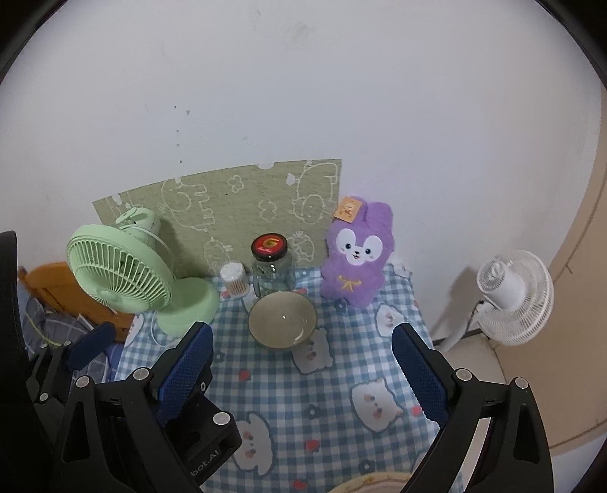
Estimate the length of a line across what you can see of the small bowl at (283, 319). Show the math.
Real span ≈ 12.6 cm
Edges: (248, 320), (316, 320)
Span in pixels = 316 - 248 = 68 px
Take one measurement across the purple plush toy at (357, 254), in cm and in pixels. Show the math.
Real span ≈ 21.0 cm
Edges: (350, 303), (366, 203)
Span in pixels = √((366 - 350)² + (303 - 203)²) = 101 px
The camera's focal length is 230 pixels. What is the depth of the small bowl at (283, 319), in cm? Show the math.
Depth = focal length × real span / span in pixels = 230 × 12.6 / 68 = 42.6 cm
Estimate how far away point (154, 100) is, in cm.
27.9
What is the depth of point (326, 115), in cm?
34.1
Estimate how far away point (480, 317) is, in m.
0.538
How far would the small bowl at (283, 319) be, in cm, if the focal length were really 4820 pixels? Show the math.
Depth = focal length × real span / span in pixels = 4820 × 12.6 / 68 = 893.1 cm
